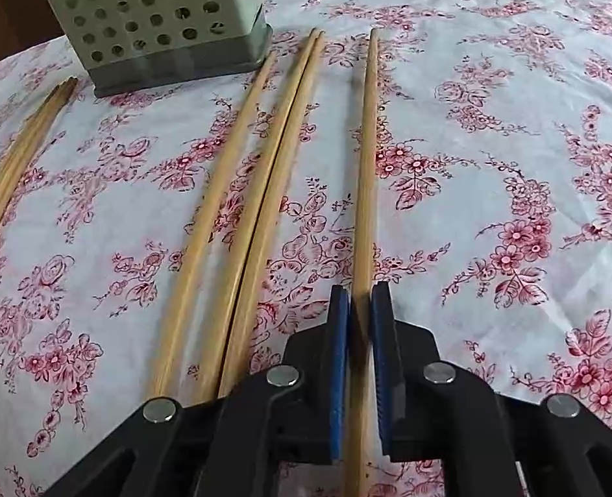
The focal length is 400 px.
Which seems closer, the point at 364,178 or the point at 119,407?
the point at 119,407

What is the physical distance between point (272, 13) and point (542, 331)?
279 millimetres

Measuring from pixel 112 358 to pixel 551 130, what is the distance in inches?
8.72

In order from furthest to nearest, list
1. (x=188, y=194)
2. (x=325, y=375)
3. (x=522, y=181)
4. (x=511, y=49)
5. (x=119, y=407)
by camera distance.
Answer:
1. (x=511, y=49)
2. (x=188, y=194)
3. (x=522, y=181)
4. (x=119, y=407)
5. (x=325, y=375)

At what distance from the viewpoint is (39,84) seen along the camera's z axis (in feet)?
0.96

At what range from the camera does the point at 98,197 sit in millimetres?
190

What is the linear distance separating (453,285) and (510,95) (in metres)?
0.12

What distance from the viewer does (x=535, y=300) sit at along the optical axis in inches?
4.84

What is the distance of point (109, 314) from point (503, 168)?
178mm

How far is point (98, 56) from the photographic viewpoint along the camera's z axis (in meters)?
0.22

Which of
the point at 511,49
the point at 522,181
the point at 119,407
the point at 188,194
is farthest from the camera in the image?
the point at 511,49

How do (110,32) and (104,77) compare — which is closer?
(110,32)

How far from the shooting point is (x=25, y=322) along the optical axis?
0.16 m

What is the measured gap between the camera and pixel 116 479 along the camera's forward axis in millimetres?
55

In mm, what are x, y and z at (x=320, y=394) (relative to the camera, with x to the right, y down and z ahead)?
(2, 29, 75)

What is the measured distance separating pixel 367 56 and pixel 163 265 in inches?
6.36

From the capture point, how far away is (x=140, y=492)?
0.05 meters

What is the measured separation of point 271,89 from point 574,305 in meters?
0.18

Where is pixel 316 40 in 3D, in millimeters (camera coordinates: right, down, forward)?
(4, -129, 227)

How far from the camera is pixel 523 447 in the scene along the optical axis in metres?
0.06

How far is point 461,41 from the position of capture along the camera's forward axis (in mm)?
216

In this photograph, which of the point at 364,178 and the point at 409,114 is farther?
the point at 409,114

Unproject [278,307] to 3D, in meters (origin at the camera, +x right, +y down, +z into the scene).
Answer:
(-0.010, 0.021, 0.142)
